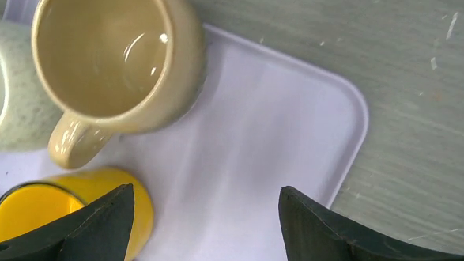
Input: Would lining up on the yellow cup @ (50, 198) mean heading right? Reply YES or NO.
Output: NO
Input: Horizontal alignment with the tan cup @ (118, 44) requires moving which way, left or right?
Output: left
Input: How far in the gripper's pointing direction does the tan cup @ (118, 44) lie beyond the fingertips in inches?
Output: about 4.9 inches
